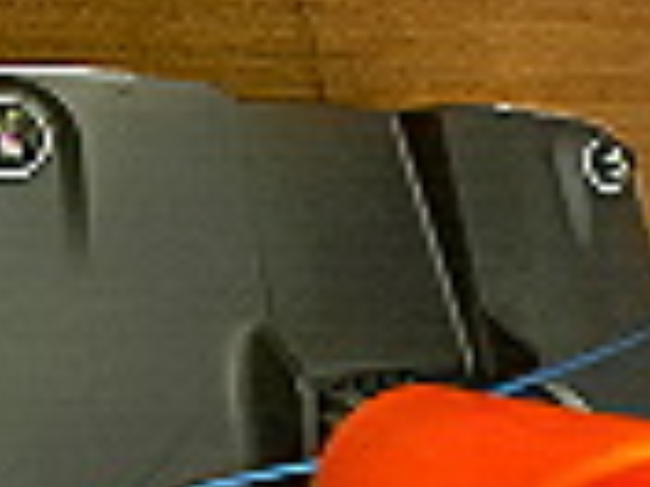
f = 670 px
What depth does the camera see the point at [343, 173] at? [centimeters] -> The camera is 59.9 centimeters from the point at [343, 173].
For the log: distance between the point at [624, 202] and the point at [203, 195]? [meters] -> The distance is about 0.436 meters.
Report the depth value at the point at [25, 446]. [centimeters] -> It's about 36.7 centimeters away.
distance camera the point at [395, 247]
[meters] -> The depth is 0.592 meters.
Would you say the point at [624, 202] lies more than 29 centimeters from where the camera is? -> yes
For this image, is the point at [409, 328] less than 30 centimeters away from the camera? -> no
